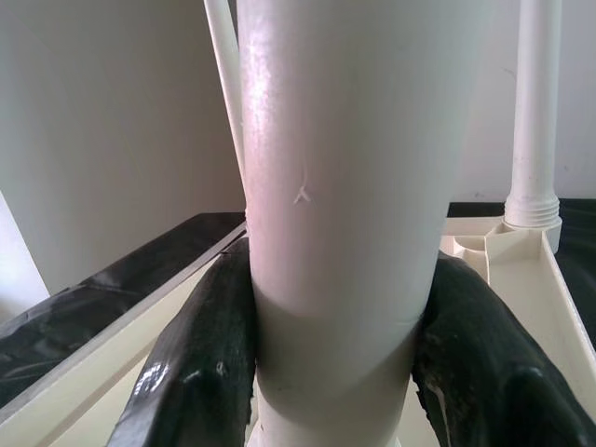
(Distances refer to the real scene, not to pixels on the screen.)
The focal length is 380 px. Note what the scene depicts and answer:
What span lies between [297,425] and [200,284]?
3.5 centimetres

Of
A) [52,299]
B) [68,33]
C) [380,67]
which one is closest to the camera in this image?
[380,67]

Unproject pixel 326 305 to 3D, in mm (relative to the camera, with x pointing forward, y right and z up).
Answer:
(63, 4, -15)

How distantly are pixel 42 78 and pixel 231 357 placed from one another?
977mm

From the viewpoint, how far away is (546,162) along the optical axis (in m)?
0.345

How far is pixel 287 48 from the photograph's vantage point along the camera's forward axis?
55 mm

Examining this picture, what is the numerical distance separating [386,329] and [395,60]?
0.044 m

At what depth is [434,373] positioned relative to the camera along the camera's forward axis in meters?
0.064

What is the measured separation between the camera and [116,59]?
801mm

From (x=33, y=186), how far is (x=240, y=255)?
961 millimetres

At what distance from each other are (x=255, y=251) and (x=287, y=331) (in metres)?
0.016

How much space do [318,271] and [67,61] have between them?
3.145ft

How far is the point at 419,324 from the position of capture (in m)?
0.071

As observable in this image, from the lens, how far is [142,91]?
80.9cm

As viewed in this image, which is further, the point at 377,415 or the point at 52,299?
the point at 52,299

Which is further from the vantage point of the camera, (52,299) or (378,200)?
(52,299)

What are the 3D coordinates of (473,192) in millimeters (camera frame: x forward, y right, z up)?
(484, 223, 34)

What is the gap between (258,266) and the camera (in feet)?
0.227

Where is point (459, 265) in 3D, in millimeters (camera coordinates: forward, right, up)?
(72, 31, -9)

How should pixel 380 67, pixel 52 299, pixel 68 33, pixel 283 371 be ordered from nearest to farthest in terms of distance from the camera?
pixel 380 67, pixel 283 371, pixel 52 299, pixel 68 33

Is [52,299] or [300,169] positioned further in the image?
[52,299]

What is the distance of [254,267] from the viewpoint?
0.071 metres

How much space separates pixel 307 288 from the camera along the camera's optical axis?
0.063 meters
